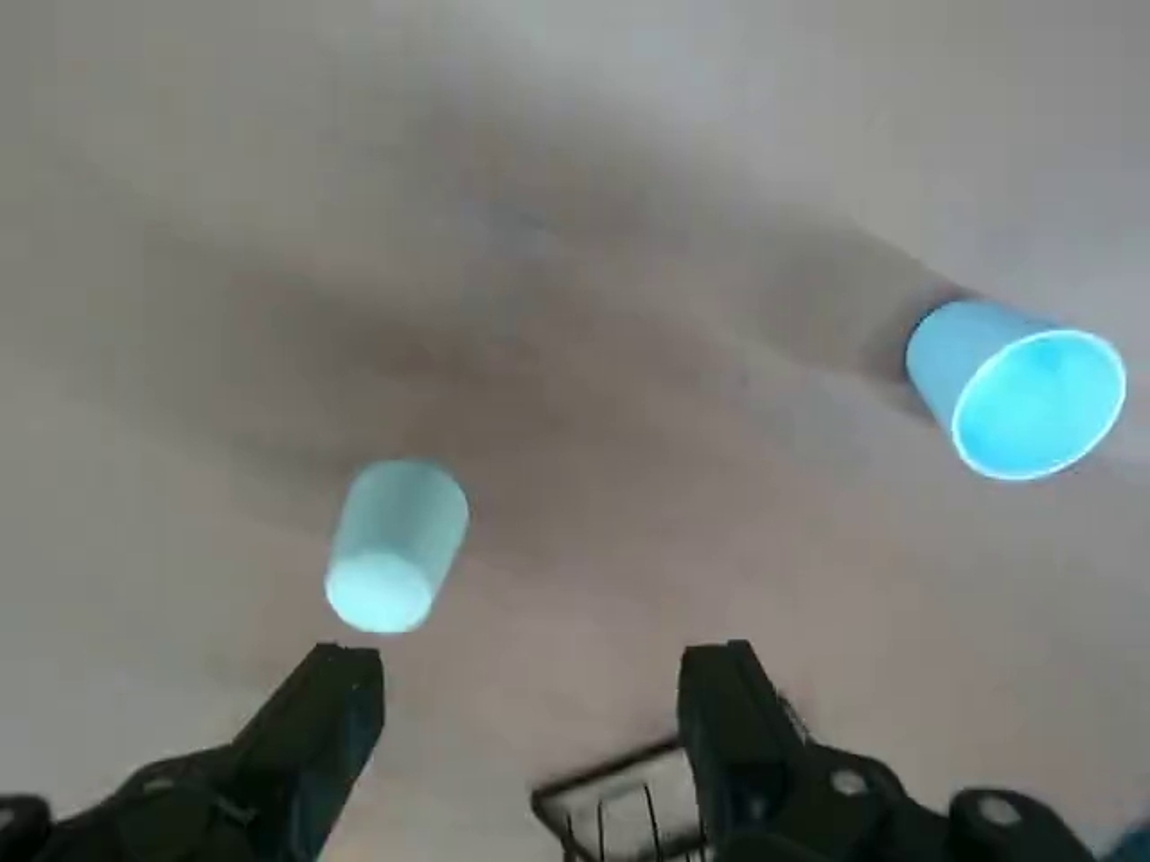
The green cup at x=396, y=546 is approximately 2.6 inches in width.
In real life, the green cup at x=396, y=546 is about 4.2 inches long.
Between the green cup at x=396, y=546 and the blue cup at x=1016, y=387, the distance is 13.7 inches.
